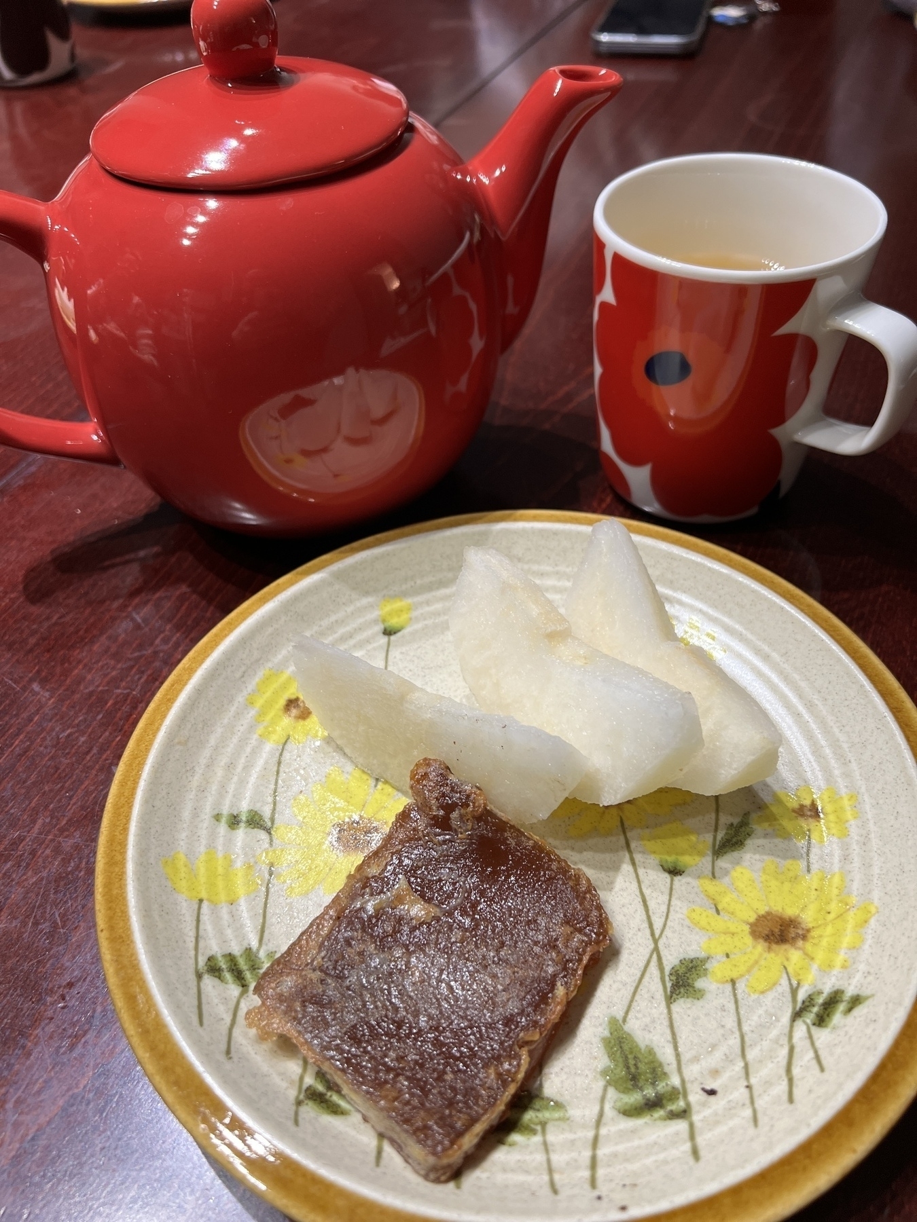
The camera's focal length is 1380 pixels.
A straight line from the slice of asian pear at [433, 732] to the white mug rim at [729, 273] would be 5.7 inches long.
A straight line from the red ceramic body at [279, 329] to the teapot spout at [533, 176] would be 3.9 inches long.
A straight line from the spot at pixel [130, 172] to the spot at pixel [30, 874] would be 7.1 inches long.
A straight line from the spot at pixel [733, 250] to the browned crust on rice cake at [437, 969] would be 9.9 inches long.
